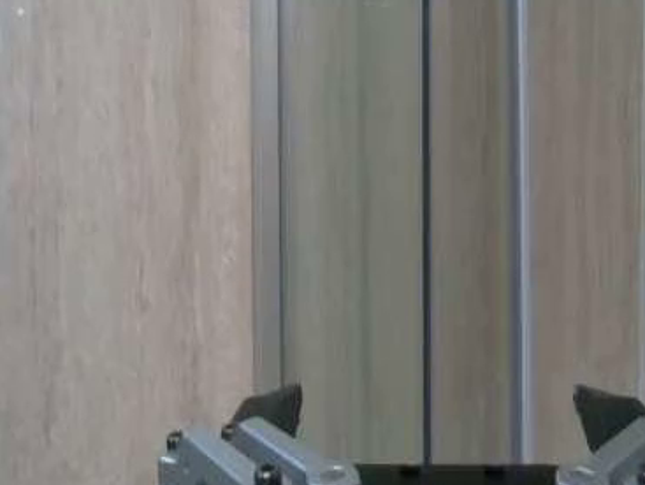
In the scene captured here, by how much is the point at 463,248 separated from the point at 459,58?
24.0 centimetres

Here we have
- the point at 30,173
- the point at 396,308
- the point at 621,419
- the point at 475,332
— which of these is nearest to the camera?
the point at 621,419

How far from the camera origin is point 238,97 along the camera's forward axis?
792 mm

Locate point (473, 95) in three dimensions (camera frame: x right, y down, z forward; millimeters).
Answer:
(261, -189, 950)

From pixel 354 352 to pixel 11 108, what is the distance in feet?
1.594

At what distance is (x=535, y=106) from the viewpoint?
100.4 cm

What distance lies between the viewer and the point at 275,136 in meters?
0.776

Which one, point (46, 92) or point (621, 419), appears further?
point (46, 92)

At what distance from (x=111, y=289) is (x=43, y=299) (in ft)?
0.234

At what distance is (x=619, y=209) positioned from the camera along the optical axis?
1.094m

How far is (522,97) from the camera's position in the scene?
1.377ft

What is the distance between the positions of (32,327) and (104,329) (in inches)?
2.91

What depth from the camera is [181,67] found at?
766 mm

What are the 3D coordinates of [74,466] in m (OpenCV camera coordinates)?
(-0.288, 0.199, 0.740)

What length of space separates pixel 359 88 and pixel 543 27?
407 millimetres

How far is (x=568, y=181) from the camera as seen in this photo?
1.042 meters

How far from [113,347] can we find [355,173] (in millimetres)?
361

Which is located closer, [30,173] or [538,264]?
[30,173]

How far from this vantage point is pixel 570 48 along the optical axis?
103.2 centimetres

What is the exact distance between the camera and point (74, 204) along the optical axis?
729 mm

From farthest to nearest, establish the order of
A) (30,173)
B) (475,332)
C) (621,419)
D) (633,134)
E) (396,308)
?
(633,134)
(475,332)
(396,308)
(30,173)
(621,419)

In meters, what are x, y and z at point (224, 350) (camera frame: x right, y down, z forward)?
(-0.126, 0.108, 0.799)

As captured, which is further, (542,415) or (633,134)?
(633,134)
